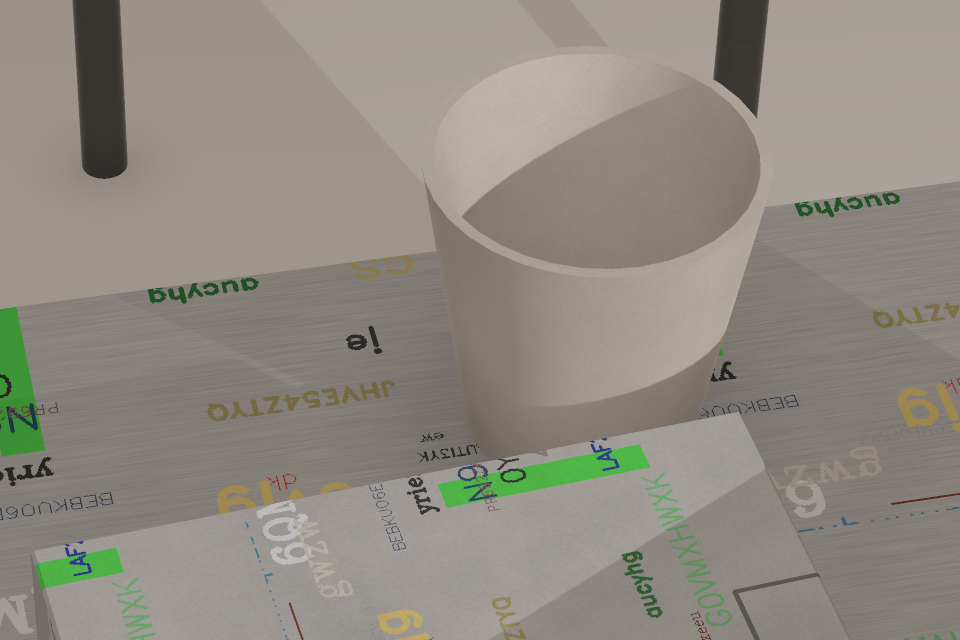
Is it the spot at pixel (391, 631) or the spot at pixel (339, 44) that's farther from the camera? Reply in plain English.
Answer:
The more distant is the spot at pixel (339, 44).
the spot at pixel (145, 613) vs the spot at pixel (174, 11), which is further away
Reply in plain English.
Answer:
It would be the spot at pixel (174, 11).
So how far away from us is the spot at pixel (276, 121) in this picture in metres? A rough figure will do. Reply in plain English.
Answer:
I'd say 2.4m.
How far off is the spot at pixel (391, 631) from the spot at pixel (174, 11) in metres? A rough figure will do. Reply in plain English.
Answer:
It's about 1.6m.
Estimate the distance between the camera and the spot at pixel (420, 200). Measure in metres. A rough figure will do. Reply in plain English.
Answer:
Maybe 2.3m.
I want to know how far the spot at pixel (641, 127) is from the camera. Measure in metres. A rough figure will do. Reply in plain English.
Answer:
Estimated at 1.0m.
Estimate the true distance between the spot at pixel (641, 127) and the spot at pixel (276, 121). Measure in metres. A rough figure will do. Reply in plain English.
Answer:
They're about 1.4m apart.
